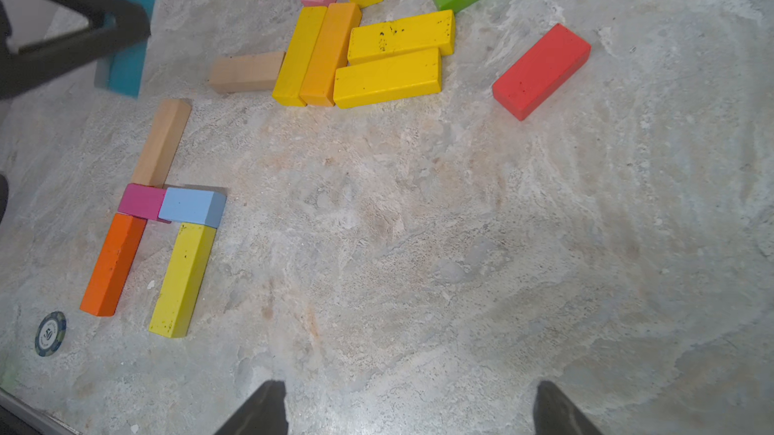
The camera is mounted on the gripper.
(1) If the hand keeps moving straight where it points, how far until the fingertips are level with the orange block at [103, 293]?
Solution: 18.0 centimeters from the fingertips.
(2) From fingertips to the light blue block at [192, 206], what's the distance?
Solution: My estimate: 28.6 centimeters.
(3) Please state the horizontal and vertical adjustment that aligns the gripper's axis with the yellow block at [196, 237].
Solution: The sideways and vertical offset from the gripper's axis to the yellow block at [196, 237] is 18.5 centimeters to the left and 6.7 centimeters down.
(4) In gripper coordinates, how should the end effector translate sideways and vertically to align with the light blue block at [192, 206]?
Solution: In the end effector's frame, pointing the fingers straight at the light blue block at [192, 206] calls for a shift of 19.4 centimeters to the left and 4.8 centimeters down.
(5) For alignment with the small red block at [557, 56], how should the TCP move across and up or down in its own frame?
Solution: It needs 10.2 centimeters to the right and 6.9 centimeters up.
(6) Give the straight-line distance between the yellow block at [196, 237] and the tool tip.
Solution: 27.0 centimeters in a straight line.
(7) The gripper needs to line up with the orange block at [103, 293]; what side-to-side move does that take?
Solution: Just about 28.4 centimeters to the left.
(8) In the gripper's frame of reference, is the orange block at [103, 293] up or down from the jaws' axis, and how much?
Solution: The gripper's vertical error to the orange block at [103, 293], expressed in its own frame, is 12.0 centimeters down.
